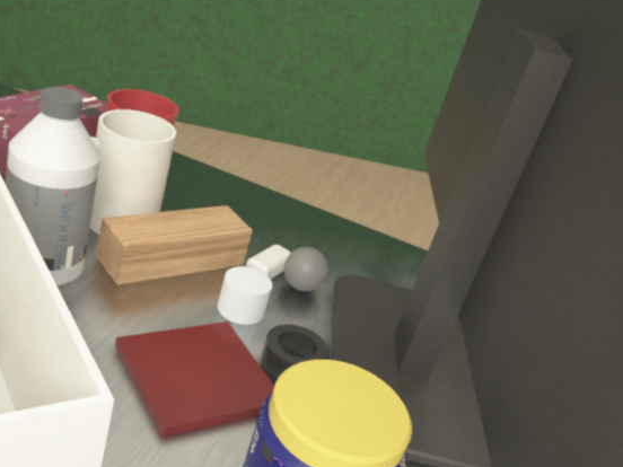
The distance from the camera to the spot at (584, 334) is 0.371 m.
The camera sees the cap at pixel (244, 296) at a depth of 0.604 m.
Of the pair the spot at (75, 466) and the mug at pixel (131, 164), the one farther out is the mug at pixel (131, 164).
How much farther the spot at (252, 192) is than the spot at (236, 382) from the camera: 0.288 m.
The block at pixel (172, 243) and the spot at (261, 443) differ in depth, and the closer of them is the spot at (261, 443).
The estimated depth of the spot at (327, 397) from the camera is 0.402 m.
